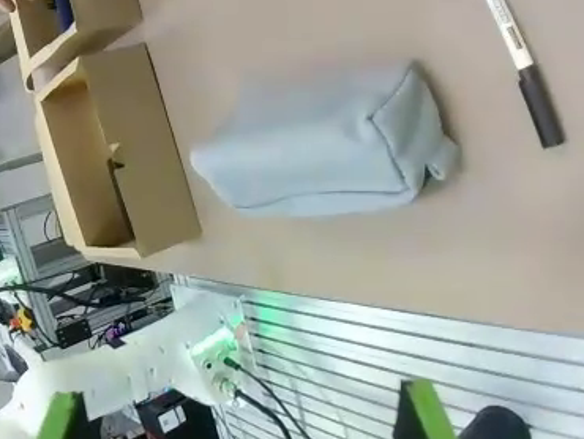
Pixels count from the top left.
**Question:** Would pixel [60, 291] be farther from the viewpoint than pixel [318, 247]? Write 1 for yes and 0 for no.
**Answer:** 1

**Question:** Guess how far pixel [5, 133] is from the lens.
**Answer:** approx. 416.1 cm

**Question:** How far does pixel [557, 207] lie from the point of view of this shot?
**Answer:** approx. 33.9 cm

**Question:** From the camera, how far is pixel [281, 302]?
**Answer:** approx. 84.3 cm

